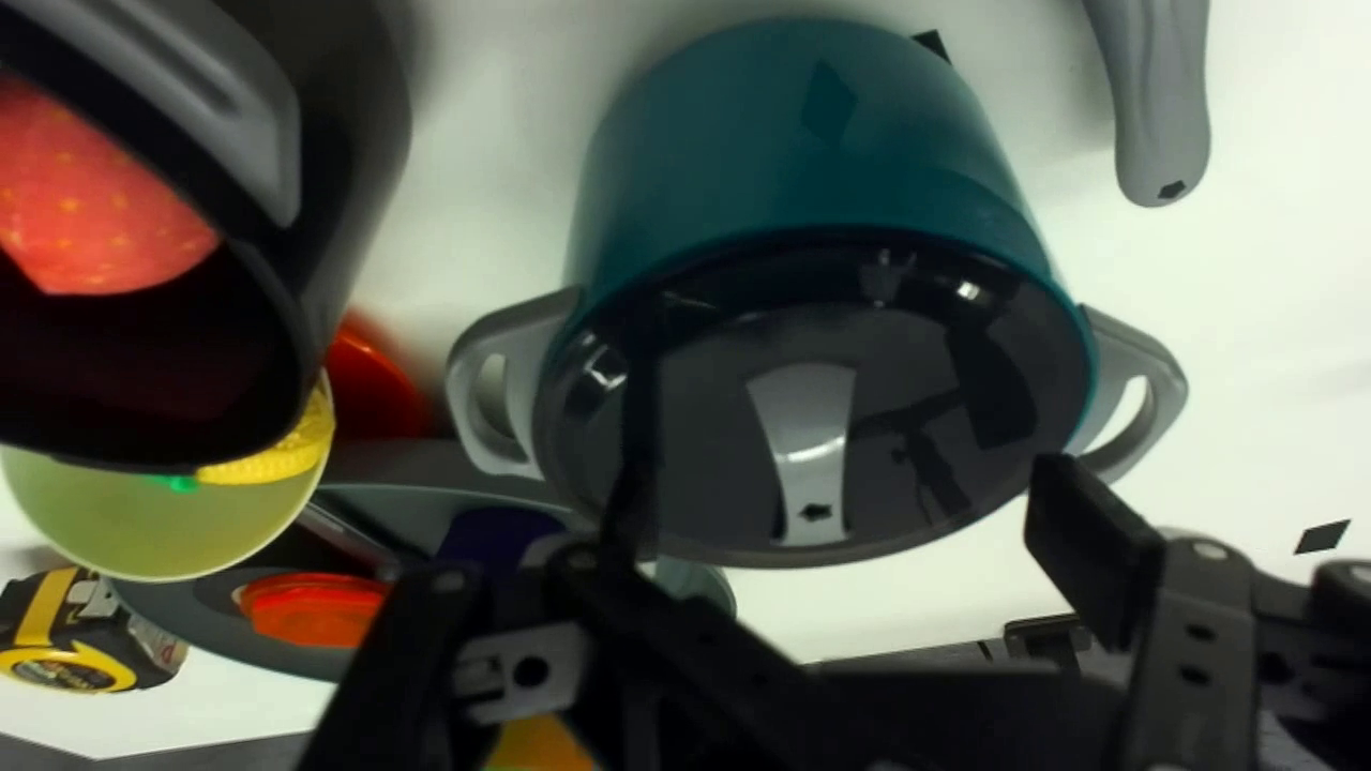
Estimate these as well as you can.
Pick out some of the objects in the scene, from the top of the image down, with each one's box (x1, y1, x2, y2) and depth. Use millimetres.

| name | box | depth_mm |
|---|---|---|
| gray plastic handle utensil | [1084, 0, 1211, 207] | 157 |
| black pot | [0, 0, 411, 472] | 106 |
| gray plastic handle utensil | [0, 0, 301, 227] | 95 |
| teal pot with lid | [447, 19, 1187, 566] | 132 |
| red strawberry toy | [0, 72, 221, 296] | 152 |
| gray plastic handle utensil | [445, 288, 581, 480] | 142 |
| gray plastic handle utensil | [1067, 305, 1188, 483] | 148 |
| red plastic object | [326, 317, 430, 441] | 259 |
| yellow corn toy | [195, 384, 335, 485] | 188 |
| gray plate | [112, 440, 733, 682] | 309 |
| light green bowl | [0, 448, 328, 583] | 204 |
| gray plastic handle utensil | [295, 492, 426, 581] | 299 |
| yellow tape measure | [0, 568, 184, 694] | 343 |
| red plastic object | [239, 573, 388, 648] | 322 |

